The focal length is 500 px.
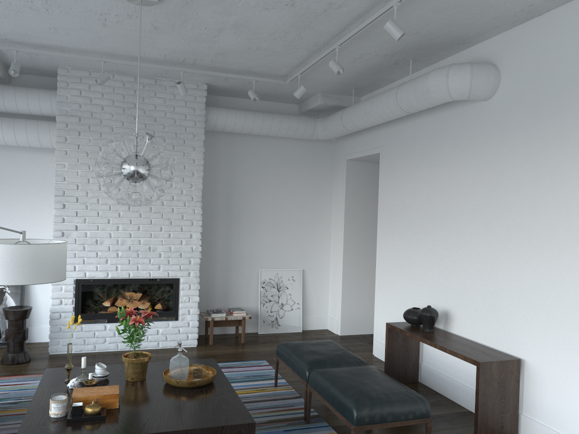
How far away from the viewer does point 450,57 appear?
4.80 m

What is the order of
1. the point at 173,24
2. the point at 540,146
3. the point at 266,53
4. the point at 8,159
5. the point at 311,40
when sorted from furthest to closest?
the point at 8,159 → the point at 266,53 → the point at 311,40 → the point at 173,24 → the point at 540,146

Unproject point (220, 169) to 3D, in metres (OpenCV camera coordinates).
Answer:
(-0.93, -0.65, 6.79)

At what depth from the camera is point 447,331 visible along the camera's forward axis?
4720 millimetres

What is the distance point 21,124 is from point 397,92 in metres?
4.09

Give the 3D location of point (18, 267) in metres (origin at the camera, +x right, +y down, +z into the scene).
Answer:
(-1.32, 0.24, 2.43)

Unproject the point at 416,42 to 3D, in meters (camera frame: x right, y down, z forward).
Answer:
(1.13, -1.55, 4.46)

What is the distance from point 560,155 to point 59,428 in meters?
3.70

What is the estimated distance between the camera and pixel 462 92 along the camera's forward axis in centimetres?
421

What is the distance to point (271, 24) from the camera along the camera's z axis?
4.15m

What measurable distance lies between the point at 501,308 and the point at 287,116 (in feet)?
12.2

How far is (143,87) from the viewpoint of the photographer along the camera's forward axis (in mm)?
5888

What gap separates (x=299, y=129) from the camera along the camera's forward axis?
6645 millimetres

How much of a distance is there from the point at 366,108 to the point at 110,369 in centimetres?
361

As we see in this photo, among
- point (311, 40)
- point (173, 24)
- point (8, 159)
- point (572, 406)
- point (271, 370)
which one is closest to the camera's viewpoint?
point (572, 406)

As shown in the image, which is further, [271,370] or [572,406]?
[271,370]

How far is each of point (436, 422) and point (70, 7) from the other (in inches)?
174

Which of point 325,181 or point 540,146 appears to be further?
point 325,181

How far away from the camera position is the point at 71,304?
5656 millimetres

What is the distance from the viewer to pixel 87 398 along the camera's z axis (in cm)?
308

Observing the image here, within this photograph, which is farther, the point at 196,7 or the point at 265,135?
the point at 265,135

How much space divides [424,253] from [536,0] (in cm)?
250

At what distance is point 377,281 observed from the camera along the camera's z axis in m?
6.02
